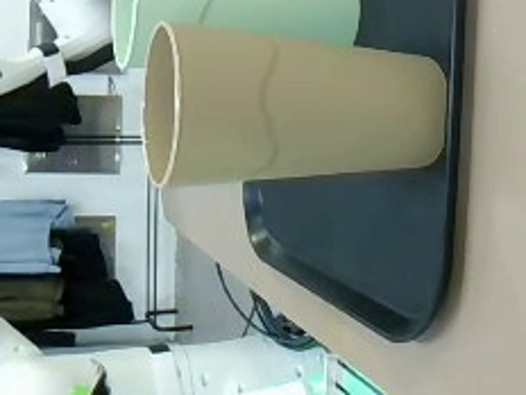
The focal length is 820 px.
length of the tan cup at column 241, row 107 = 6.6 in
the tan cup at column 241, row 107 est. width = 2.8 in
